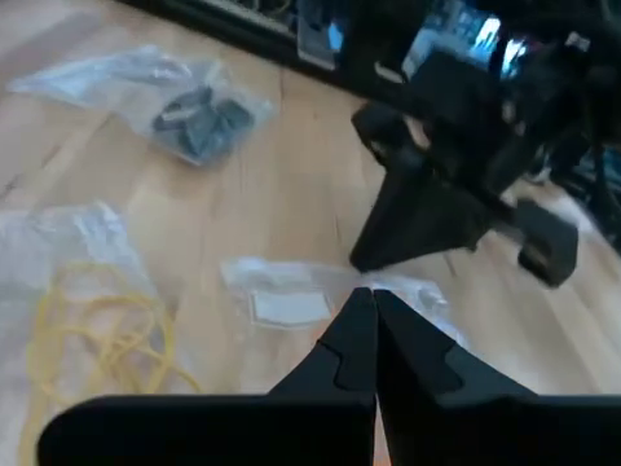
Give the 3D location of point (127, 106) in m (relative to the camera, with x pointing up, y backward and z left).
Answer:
(0.100, -0.340, 0.145)

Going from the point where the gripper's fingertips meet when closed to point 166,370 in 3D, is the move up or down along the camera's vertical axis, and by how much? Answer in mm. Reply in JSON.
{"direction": "down", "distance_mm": 42}

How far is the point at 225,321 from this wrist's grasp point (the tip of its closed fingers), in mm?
132

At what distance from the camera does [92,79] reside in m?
0.348

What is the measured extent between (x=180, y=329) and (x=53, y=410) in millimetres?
61

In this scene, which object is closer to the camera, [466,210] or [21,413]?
[21,413]

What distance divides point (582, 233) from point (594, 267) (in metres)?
0.083

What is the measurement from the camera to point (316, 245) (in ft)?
0.987

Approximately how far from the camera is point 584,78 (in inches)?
9.20

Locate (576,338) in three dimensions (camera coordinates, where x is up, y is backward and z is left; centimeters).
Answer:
(-8.9, -33.9, -22.5)

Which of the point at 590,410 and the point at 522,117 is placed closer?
the point at 590,410

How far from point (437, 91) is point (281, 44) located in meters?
0.382

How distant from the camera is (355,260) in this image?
0.276 m

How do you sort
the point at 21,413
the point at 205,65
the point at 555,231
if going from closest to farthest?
the point at 21,413
the point at 555,231
the point at 205,65

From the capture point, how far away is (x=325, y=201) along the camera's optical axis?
1.142 ft

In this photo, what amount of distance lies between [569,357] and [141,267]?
0.317m

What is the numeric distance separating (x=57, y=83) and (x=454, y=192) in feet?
0.987

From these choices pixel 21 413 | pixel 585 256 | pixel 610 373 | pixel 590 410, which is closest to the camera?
pixel 590 410

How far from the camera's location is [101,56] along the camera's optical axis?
387 millimetres

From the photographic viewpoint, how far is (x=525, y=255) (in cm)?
24.5

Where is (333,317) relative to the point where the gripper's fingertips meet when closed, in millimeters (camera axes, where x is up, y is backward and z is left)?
(-31, -145, 3)

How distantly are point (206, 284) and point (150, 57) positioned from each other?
276 mm

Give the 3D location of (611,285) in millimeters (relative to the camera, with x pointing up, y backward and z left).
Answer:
(-58, -443, -335)

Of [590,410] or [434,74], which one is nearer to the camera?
[590,410]

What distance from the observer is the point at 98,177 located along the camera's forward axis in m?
0.270

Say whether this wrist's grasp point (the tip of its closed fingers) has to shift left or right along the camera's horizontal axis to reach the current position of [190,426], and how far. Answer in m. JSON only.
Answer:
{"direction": "left", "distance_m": 0.026}

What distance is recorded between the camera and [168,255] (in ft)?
0.796
